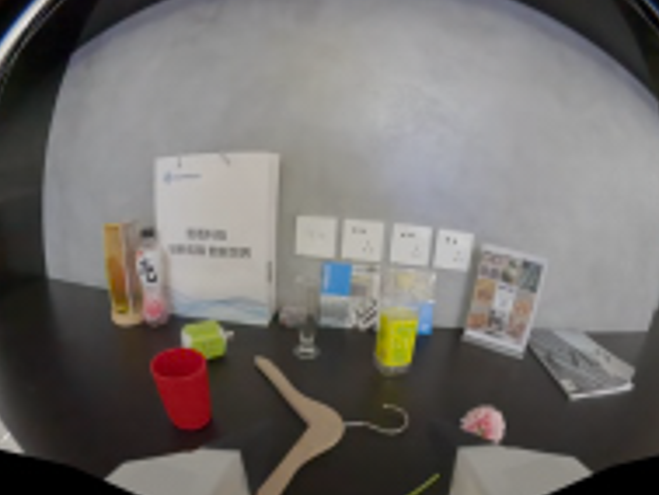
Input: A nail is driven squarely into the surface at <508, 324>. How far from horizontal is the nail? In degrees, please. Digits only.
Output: 5
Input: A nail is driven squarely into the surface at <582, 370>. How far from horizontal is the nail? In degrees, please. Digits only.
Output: 90
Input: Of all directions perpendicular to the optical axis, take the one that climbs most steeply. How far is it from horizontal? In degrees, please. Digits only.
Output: 79
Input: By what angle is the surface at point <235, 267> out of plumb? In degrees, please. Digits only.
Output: 4
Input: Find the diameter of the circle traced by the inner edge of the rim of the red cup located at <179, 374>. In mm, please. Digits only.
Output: 66
